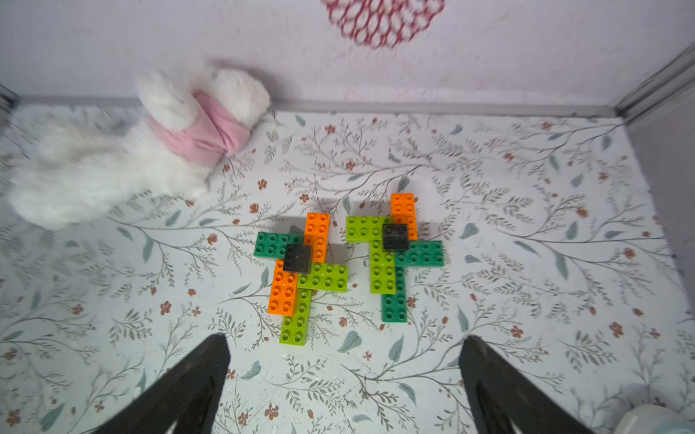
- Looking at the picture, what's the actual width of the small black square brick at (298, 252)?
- Roughly 0.035 m
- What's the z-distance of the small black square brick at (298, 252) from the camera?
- Roughly 0.321 m
